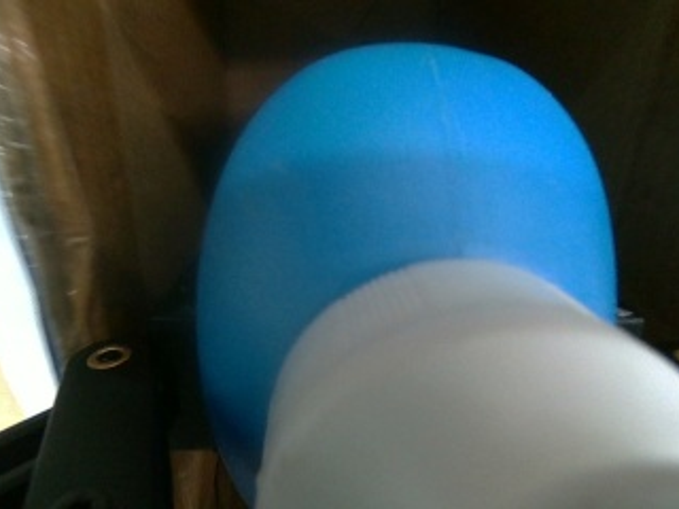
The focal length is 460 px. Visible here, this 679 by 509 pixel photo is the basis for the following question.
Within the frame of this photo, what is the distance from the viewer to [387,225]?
0.078 metres

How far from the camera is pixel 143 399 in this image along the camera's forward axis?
0.076 m

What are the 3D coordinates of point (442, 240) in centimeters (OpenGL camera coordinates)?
(1.7, 0.2, -7.8)

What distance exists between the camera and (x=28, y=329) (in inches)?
9.73

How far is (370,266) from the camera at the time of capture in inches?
3.07

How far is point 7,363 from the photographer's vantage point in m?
0.256

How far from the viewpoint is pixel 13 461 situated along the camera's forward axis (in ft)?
0.254

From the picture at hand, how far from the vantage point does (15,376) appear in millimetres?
259

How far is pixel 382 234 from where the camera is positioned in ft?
0.255

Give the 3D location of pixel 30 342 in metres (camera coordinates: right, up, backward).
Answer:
(-0.172, -0.049, -0.250)

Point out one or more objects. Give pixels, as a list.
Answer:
- blue bottle [406, 181]
